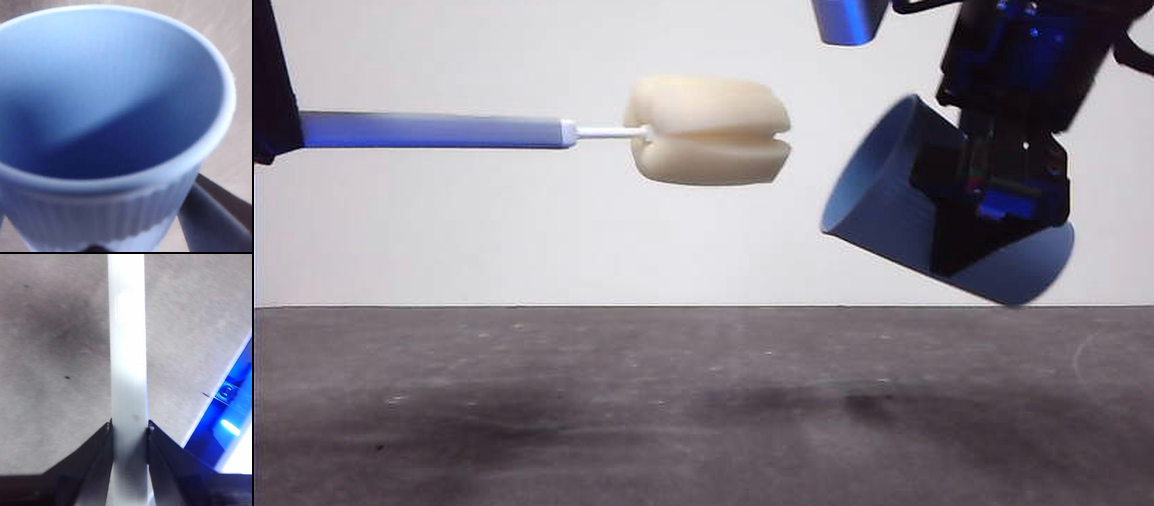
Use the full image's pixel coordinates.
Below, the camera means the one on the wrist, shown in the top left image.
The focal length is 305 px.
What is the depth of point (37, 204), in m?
0.06
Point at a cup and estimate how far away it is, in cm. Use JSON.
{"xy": [86, 116], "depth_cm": 13.2}
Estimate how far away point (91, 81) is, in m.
0.12
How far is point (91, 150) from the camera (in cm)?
14.2
